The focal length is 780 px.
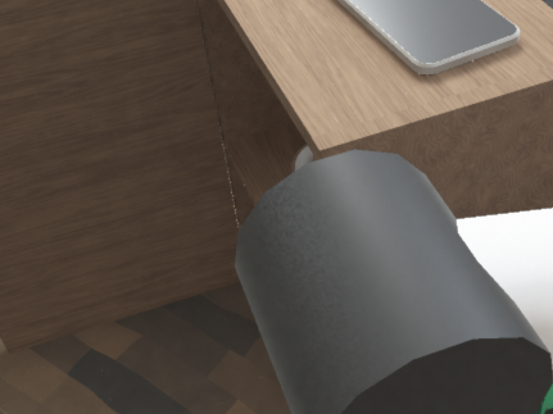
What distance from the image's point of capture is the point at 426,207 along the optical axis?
0.854ft

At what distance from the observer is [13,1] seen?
612 millimetres

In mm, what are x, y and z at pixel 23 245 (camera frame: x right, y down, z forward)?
(-244, 38, 769)

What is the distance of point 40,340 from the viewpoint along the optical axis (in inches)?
33.91

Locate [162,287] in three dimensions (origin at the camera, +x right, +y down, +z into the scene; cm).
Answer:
(-12.6, 9.0, 86.8)

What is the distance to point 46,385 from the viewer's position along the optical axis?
829 mm

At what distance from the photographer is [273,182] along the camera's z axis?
27.92 inches

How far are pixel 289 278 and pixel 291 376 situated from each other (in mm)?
31

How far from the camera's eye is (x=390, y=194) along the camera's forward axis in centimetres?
25.9

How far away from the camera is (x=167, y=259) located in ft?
2.765

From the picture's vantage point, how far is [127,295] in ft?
2.818
